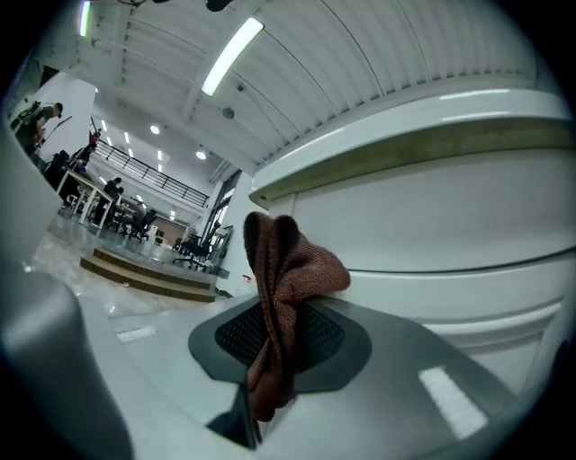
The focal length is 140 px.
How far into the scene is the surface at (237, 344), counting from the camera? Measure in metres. About 0.060 m.
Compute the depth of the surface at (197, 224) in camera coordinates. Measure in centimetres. Estimated at 606.3 cm.
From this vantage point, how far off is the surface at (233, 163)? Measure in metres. Depth: 2.796 m.
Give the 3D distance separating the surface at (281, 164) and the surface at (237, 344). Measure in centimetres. Approximately 19.7 cm.
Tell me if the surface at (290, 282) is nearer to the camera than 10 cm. yep
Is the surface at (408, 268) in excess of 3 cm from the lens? yep
